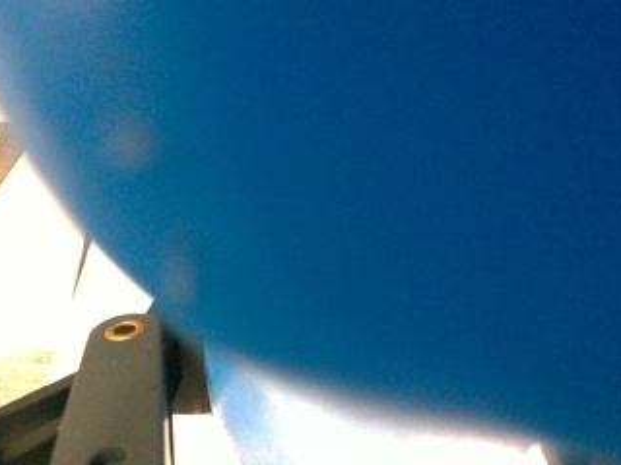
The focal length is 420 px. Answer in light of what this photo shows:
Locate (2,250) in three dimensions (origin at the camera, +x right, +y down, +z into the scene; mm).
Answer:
(-797, 48, 1060)

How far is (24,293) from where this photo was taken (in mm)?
981

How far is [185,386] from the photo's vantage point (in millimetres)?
85

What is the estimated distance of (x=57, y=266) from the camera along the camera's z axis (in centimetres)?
104.7

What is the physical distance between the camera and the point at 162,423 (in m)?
0.060

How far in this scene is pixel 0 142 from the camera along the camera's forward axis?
1.363 metres

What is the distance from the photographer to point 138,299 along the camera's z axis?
0.245m

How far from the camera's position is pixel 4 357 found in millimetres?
348

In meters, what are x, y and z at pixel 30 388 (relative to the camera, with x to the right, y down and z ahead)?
(-0.218, 0.122, 0.319)

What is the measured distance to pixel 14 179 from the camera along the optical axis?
1250 mm
